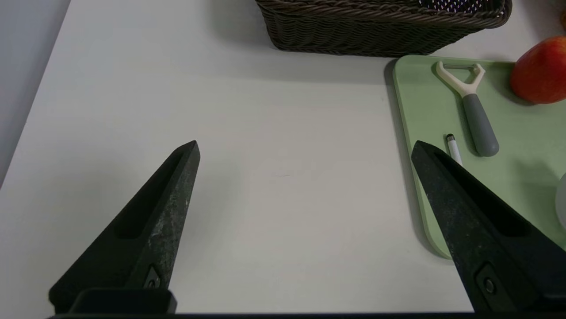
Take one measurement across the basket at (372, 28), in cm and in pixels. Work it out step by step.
True size ≈ 24.6 cm
Edges: (267, 28), (484, 28)
Apparent size = 484 - 267 = 217 px
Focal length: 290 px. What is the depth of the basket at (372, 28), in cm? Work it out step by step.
Depth = focal length × true size / apparent size = 290 × 24.6 / 217 = 32.9 cm
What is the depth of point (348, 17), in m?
0.292
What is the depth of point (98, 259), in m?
0.067
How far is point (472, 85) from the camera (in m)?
0.377
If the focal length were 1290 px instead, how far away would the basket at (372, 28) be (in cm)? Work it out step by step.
Depth = focal length × true size / apparent size = 1290 × 24.6 / 217 = 146.2 cm
